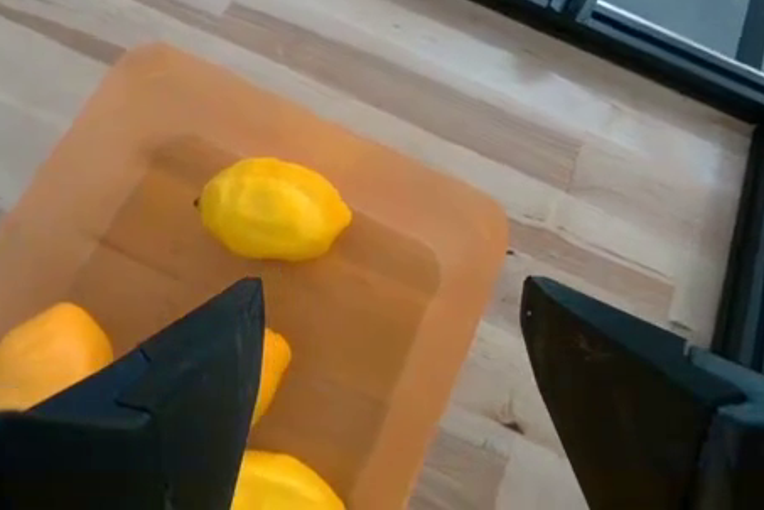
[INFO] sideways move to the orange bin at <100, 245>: 14.0cm to the left.
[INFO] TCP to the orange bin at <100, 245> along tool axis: 15.7cm.
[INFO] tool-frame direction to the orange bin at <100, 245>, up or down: Down.
